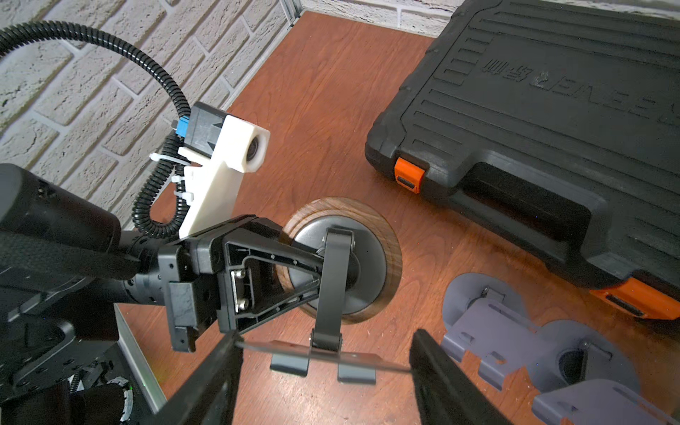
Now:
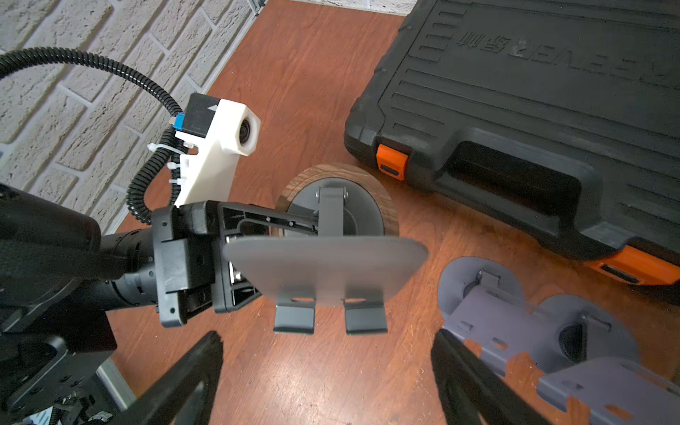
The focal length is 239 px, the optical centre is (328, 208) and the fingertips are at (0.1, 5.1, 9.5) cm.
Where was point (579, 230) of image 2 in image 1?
[585, 257]
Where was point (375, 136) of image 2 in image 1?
[395, 149]
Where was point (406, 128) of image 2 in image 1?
[425, 145]
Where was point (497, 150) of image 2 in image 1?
[511, 174]
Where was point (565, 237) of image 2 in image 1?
[571, 263]
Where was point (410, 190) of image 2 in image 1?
[424, 203]
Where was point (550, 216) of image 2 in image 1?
[559, 242]
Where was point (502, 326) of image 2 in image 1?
[503, 341]
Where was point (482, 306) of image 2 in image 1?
[485, 320]
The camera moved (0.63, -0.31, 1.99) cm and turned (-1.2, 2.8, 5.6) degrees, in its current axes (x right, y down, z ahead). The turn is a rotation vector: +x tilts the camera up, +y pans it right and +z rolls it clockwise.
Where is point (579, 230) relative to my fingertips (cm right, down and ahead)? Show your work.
Match in image 1: (585, 257)
Lens distortion: small
Without the rotation = (585, 257) rotated by (1.2, -2.8, -5.6) degrees = (563, 226)
Shift in x = 563 - 579 = -16 px
Pixels from centre = 563 - 328 = 235 px
Depth = (focal length * move right - pixels from centre * move ahead) / shift = (239 * 0.63 - 235 * 1.99) / (-16) = (150.57 - 467.65) / (-16) = -317.08 / (-16) = 19.8 cm
Right of the camera ≈ 20.9 cm
Down from the camera ≈ 1.7 cm
From the fingertips = (right, down, depth) - fingertips = (20.9, 1.7, 19.8) - (0.1, 5.1, 9.5) = (20.8, -3.4, 10.3) cm
Would the fingertips close on that exact spot? no
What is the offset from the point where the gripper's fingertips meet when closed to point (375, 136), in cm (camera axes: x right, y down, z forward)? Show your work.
Match in image 1: (395, 149)
Lens distortion: small
Without the rotation = (395, 149) rotated by (1.2, -2.8, -5.6) degrees = (377, 139)
Shift in y = 139 - 136 = 3 px, too small to triangulate
Depth by eye ≈ 27.0 cm
Right of the camera ≈ 5.3 cm
Down from the camera ≈ -7.6 cm
From the fingertips = (right, down, depth) - fingertips = (5.3, -7.6, 27.0) - (0.1, 5.1, 9.5) = (5.2, -12.7, 17.5) cm
Would the fingertips close on that exact spot? no
